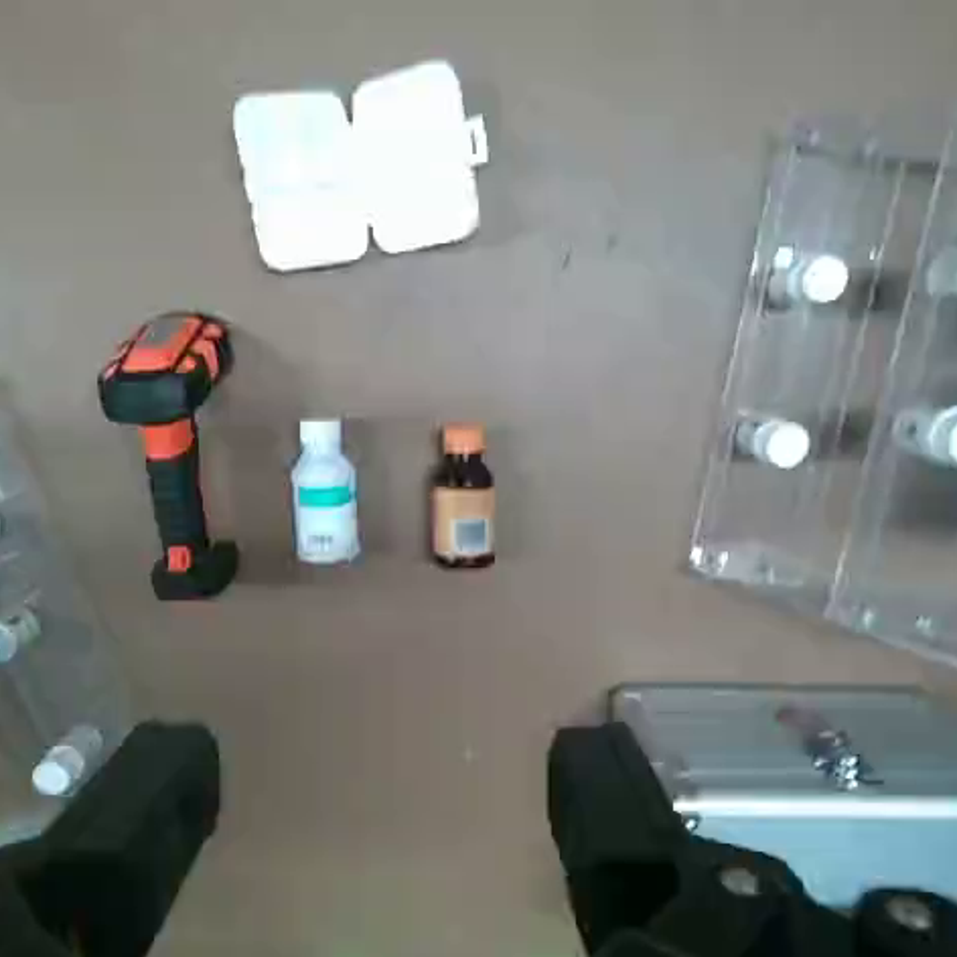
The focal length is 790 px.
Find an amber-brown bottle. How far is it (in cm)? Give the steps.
Position in the image: (463, 481)
Endpoints: (463, 424), (463, 566)
Apparent size = 566 - 424 = 142 px
True size ~ 9.9 cm
Distance from the camera = focal length * true size / apparent size = 790 * 9.9 / 142 = 55.1 cm
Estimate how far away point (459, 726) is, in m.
0.624
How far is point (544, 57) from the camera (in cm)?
52.3
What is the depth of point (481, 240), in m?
0.548
